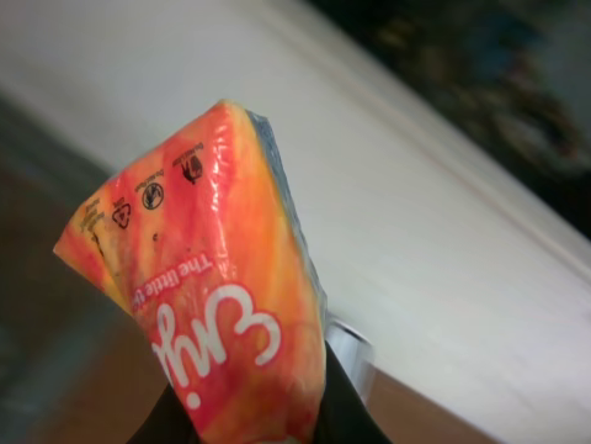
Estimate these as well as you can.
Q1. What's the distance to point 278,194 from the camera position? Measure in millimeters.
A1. 71 millimeters.

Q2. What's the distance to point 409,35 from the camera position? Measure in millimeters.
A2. 400 millimeters.

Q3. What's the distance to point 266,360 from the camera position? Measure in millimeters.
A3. 63 millimeters.

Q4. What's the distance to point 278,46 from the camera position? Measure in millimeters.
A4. 422 millimeters.

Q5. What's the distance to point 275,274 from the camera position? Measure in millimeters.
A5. 66 millimeters.

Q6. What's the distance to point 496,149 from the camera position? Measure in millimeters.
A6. 462 millimeters.

